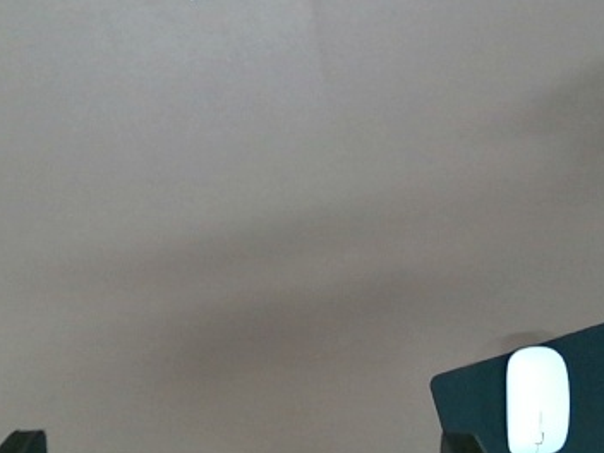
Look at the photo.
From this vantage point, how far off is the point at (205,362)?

About 63.1 cm

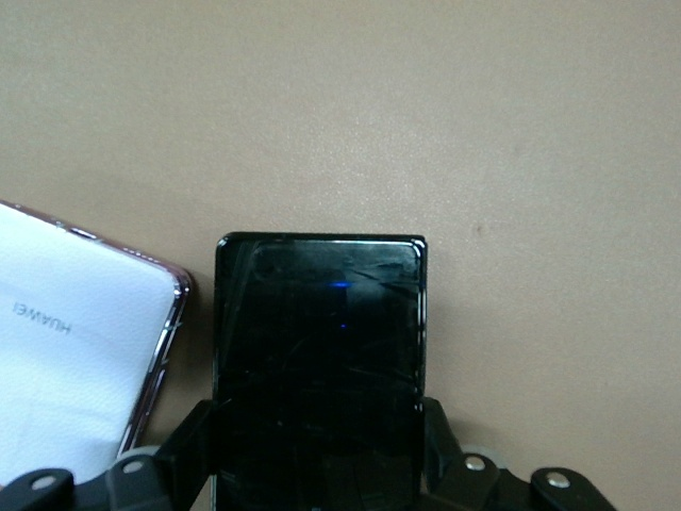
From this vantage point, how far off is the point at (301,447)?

About 13.1 cm

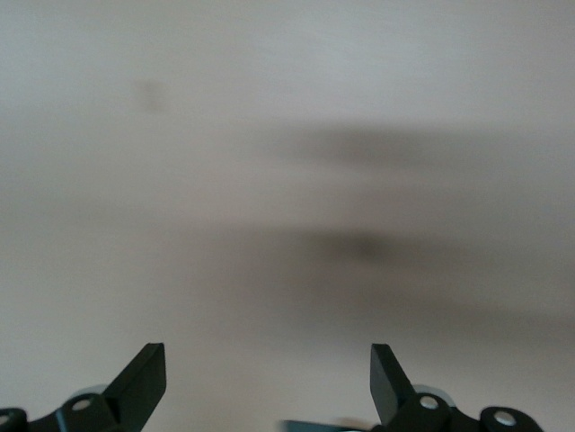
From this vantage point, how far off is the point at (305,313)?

About 39.8 cm

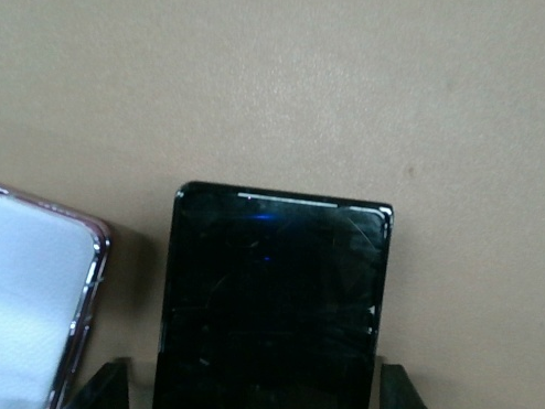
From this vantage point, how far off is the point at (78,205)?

About 14.6 cm

